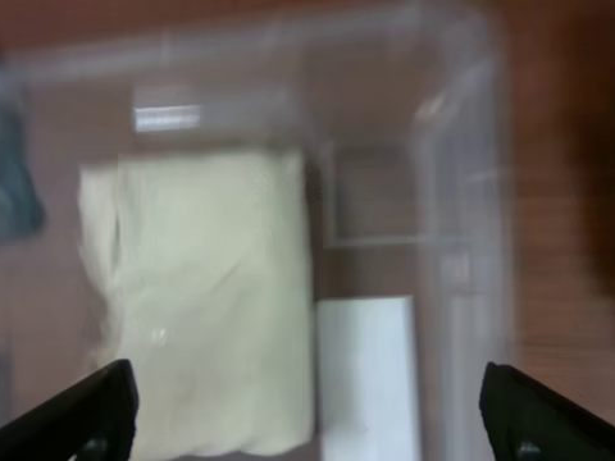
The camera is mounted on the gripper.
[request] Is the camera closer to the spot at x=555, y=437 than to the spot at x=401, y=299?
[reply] yes
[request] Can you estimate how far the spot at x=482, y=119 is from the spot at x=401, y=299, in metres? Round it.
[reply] 0.14
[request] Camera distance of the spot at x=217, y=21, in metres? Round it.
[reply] 0.34
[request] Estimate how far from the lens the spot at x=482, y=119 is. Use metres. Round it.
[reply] 0.29
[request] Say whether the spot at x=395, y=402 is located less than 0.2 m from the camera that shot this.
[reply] no
